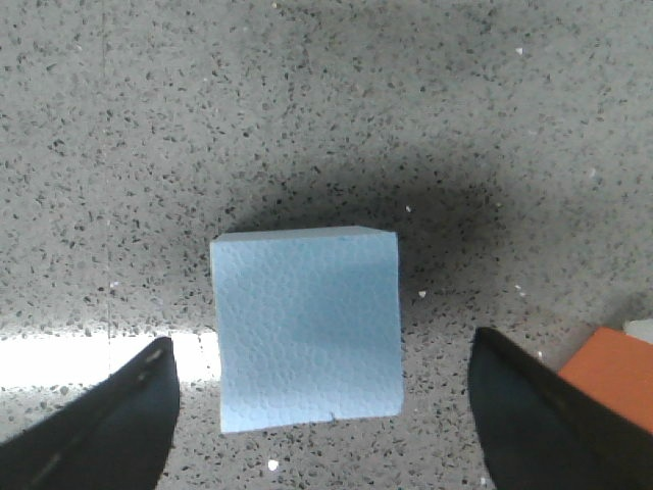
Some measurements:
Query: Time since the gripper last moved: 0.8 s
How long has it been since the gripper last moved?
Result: 0.8 s
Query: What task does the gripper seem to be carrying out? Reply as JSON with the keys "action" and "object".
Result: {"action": "pick up", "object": "blue block"}
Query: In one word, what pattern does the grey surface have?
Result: speckled
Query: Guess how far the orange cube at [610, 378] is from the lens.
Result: 8.1 inches
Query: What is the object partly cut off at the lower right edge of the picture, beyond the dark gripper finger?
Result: an orange block
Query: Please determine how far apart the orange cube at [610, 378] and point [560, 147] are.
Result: 4.0 inches
